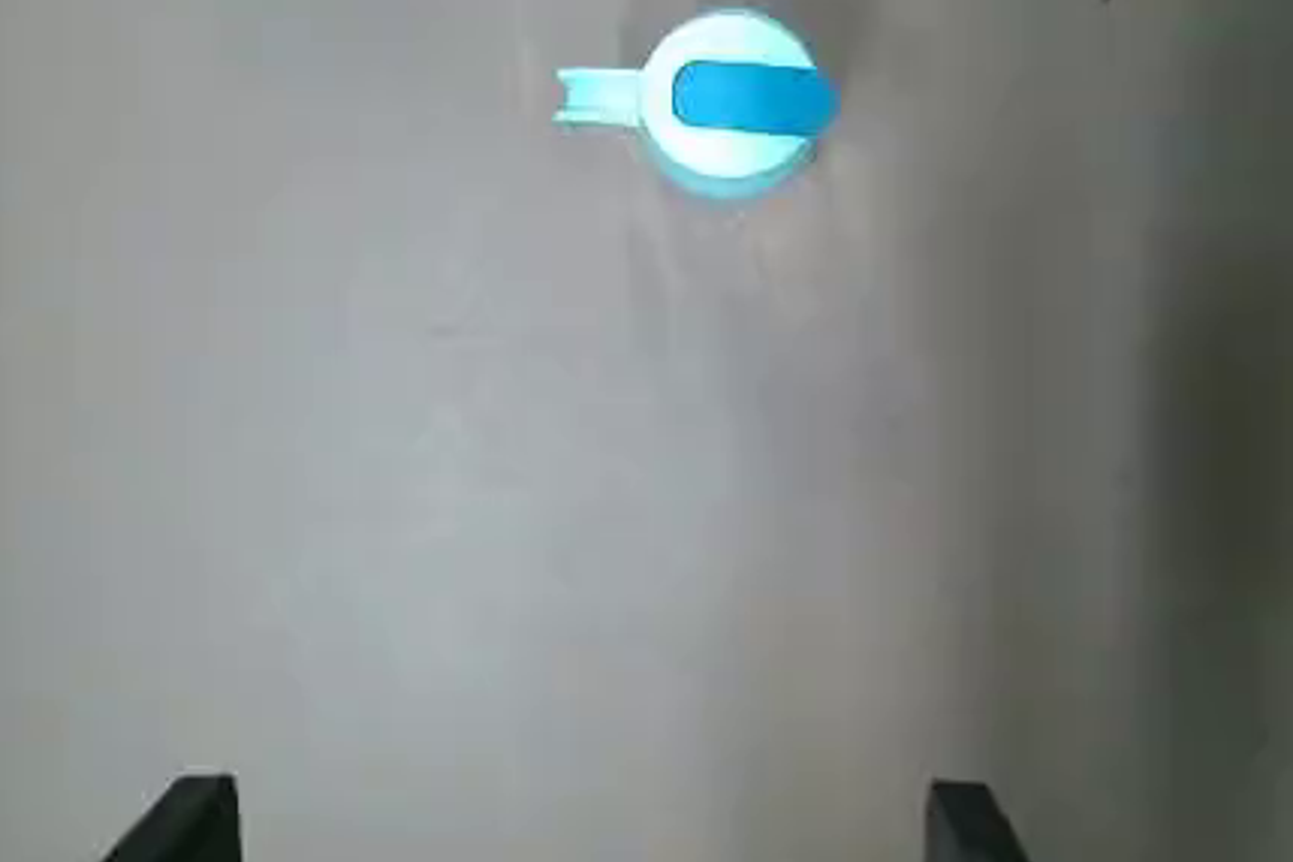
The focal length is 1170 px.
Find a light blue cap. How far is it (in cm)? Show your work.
Pixel: (730, 100)
Edge pixels: (661, 160), (740, 11)
Size in pixels = √((740 − 661)² + (160 − 11)²) = 169 px
Real size ≈ 5.6 cm
Distance = focal length × real size ÷ size in pixels = 1170 × 5.6 ÷ 169 = 38.8 cm
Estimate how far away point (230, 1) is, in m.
0.579
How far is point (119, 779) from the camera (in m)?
0.663
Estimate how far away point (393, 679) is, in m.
0.643
